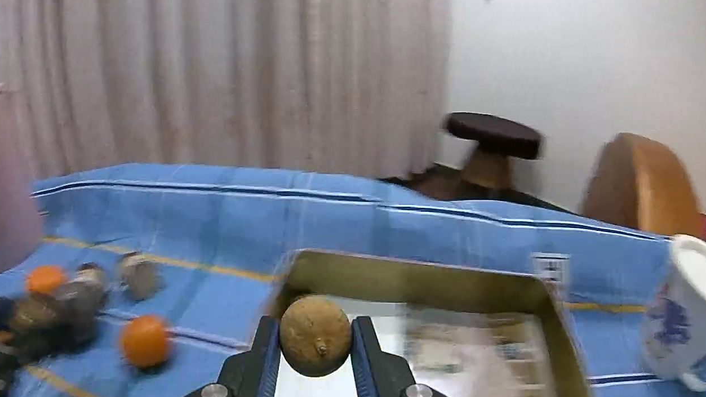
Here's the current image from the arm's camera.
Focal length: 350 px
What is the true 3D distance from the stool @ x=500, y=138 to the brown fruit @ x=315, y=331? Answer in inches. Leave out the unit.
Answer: 73.2
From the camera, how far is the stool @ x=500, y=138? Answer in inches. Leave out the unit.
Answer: 62.2
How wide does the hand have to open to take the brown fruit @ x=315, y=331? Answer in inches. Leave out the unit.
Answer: 1.0
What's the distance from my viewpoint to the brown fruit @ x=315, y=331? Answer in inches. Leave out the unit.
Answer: 4.3
